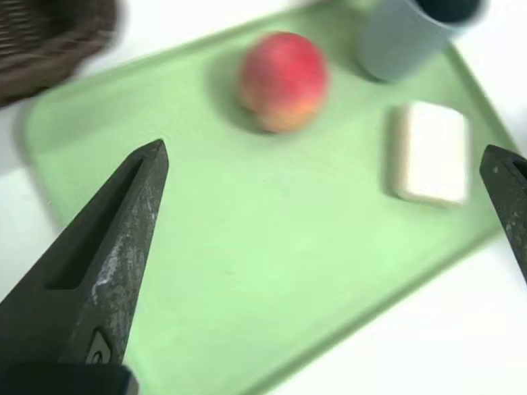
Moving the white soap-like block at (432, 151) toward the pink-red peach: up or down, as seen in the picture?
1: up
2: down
1: up
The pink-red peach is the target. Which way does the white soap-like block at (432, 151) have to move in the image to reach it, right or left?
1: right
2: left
2: left
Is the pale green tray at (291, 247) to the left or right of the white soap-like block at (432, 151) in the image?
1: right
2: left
2: left
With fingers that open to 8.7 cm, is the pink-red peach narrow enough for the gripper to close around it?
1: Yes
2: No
1: Yes
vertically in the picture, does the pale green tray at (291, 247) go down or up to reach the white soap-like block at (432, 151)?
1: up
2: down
1: up
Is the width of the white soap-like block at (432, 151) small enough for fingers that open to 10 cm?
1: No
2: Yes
2: Yes
